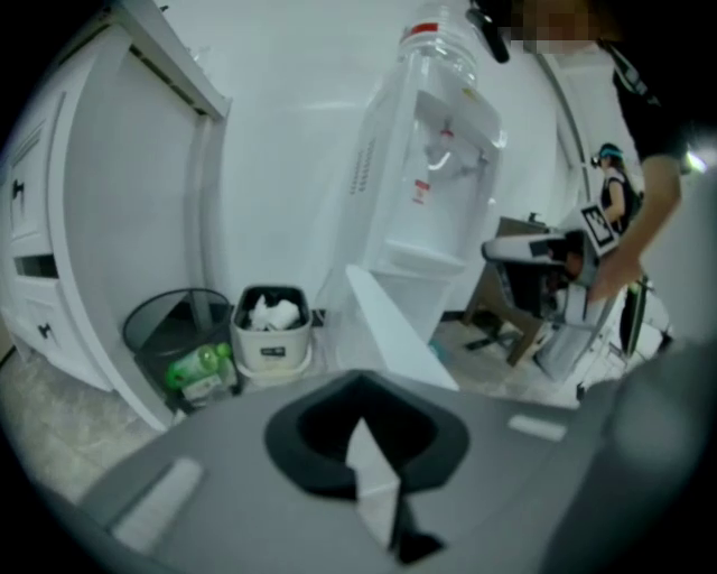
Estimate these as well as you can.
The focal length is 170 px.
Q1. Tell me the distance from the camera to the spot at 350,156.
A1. About 47.6 centimetres.

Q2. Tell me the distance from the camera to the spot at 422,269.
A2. About 31.0 centimetres.

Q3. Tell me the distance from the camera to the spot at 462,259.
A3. About 37.7 centimetres.

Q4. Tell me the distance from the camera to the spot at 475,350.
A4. About 80.2 centimetres.

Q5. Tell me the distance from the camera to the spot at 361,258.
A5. About 29.6 centimetres.

